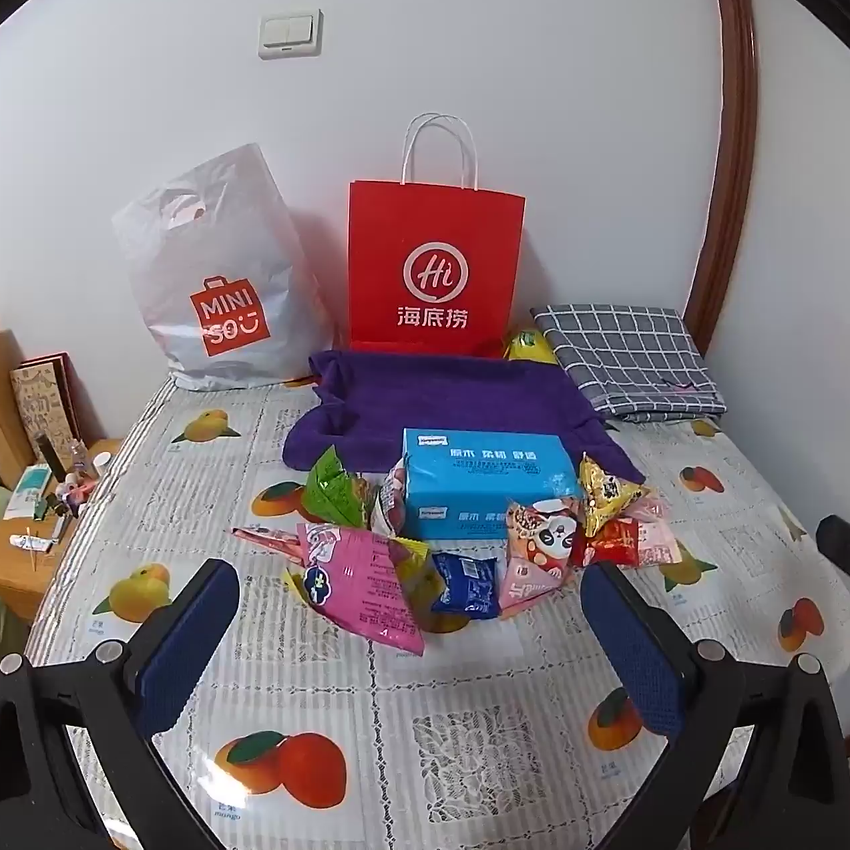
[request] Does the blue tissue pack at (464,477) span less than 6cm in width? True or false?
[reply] false
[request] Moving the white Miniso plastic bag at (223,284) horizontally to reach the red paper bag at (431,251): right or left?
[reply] right
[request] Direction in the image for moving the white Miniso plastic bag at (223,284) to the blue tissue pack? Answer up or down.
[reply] down
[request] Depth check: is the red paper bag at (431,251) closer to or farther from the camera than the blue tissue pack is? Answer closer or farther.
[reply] farther
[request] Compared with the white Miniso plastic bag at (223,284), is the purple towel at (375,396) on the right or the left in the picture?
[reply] right
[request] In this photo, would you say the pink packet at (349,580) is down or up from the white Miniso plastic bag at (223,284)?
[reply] down
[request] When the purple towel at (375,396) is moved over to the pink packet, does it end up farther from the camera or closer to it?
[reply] closer
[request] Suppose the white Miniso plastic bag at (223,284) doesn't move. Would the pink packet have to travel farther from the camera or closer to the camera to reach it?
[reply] farther
